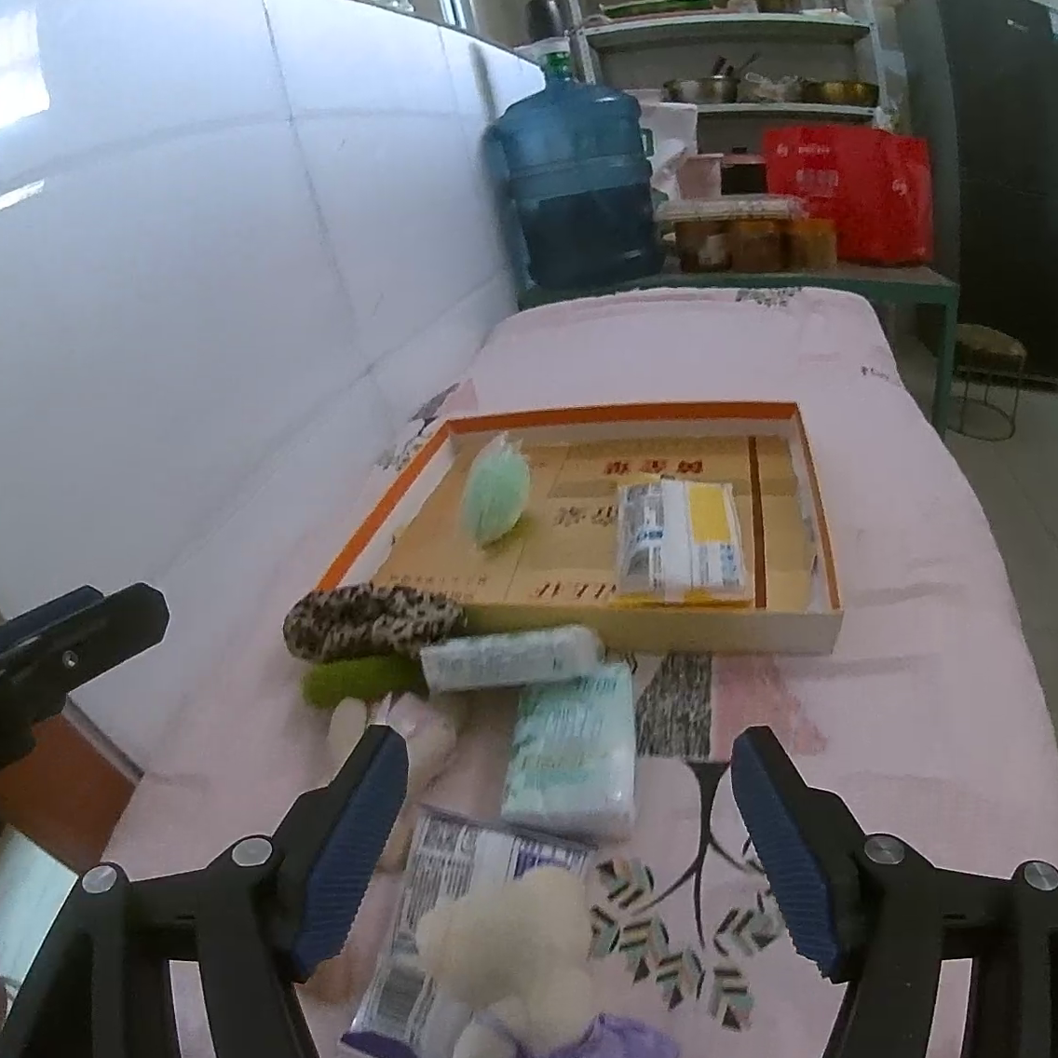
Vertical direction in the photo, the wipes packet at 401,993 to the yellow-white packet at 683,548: up.
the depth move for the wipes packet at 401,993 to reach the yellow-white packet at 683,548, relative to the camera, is farther
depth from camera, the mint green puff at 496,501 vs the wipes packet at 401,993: farther
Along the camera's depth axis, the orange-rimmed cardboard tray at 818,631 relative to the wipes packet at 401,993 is farther.
